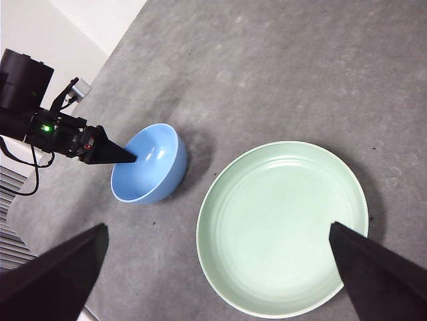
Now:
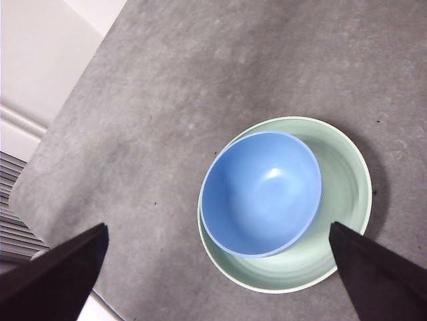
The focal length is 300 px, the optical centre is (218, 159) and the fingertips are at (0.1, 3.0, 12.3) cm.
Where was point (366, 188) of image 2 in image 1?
[363, 214]
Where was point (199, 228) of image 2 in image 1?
[198, 249]
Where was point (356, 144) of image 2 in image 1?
[353, 170]
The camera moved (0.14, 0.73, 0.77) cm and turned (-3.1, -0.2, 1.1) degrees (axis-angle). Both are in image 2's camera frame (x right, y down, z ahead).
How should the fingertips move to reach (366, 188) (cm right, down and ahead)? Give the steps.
Match in image 1: (363, 214)
Lens distortion: small
Without the rotation = (363, 214) rotated by (3.1, 0.2, -1.1) degrees = (364, 195)
Shift in y = 195 − 188 = 7 px, too small to triangulate
Depth by eye ≈ 28.6 cm
Right of the camera = (x − centre x) × depth ÷ focal length = (366 − 218) × 28.6 ÷ 300 = 14.1 cm
Down from the camera = (y − centre y) × depth ÷ focal length = (188 − 159) × 28.6 ÷ 300 = 2.8 cm
Offset = (right, down, depth) − fingertips = (14.1, 2.8, 28.6) − (0.1, 3.0, 12.3) = (14.0, -0.2, 16.3) cm
Would closing now pinch that exact spot? no
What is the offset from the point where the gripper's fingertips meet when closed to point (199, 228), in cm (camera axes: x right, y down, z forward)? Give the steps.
Match in image 1: (198, 249)
Lens distortion: small
Without the rotation = (198, 249) rotated by (3.1, 0.2, -1.1) degrees = (201, 232)
Shift in y = 232 − 228 = 4 px, too small to triangulate
Depth by eye ≈ 36.6 cm
Right of the camera = (x − centre x) × depth ÷ focal length = (199 − 218) × 36.6 ÷ 300 = -2.3 cm
Down from the camera = (y − centre y) × depth ÷ focal length = (228 − 159) × 36.6 ÷ 300 = 8.4 cm
Offset = (right, down, depth) − fingertips = (-2.3, 8.4, 36.6) − (0.1, 3.0, 12.3) = (-2.4, 5.4, 24.3) cm
Would closing now pinch that exact spot? no
